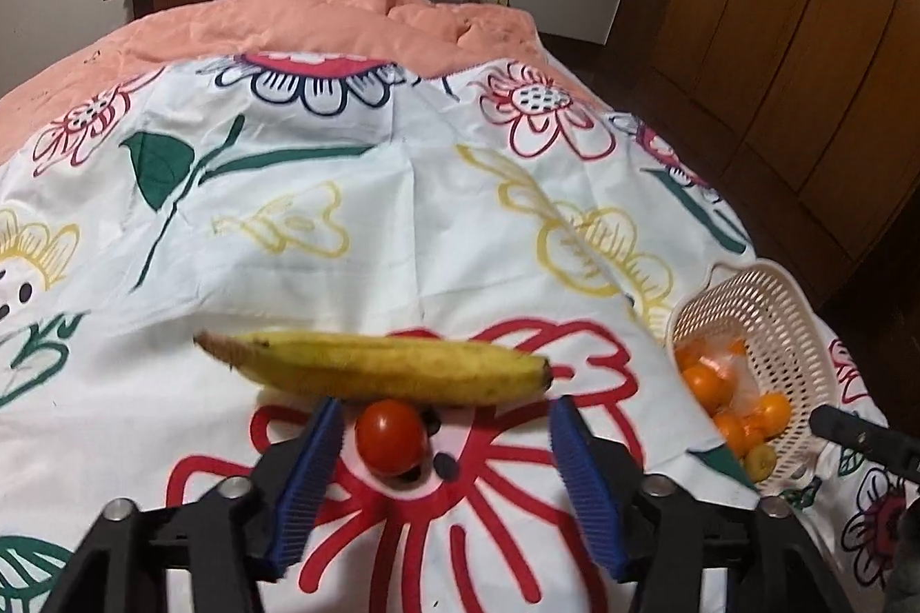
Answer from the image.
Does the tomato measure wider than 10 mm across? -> yes
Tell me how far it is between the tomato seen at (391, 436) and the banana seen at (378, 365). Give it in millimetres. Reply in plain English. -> Close to 28 mm.
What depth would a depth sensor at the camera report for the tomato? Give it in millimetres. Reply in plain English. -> Approximately 150 mm.
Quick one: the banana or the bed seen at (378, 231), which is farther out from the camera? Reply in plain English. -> It's the bed.
